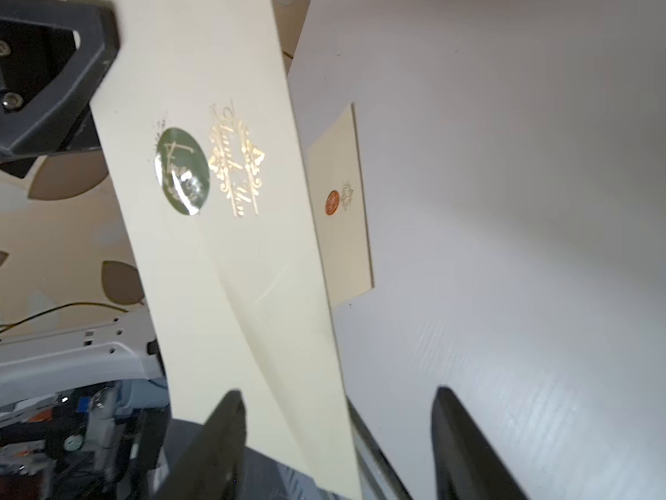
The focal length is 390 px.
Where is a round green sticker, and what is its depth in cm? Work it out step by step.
Position in the image: (182, 163)
Opposite edges: (182, 129), (182, 213)
Size in the image = 213 - 129 = 84 px
Physical size: about 3.1 cm
Depth = focal length * physical size / size in the image = 390 * 3.1 / 84 = 14.4 cm
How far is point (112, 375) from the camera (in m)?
0.427
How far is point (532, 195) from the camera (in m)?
0.266
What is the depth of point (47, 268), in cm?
67.3
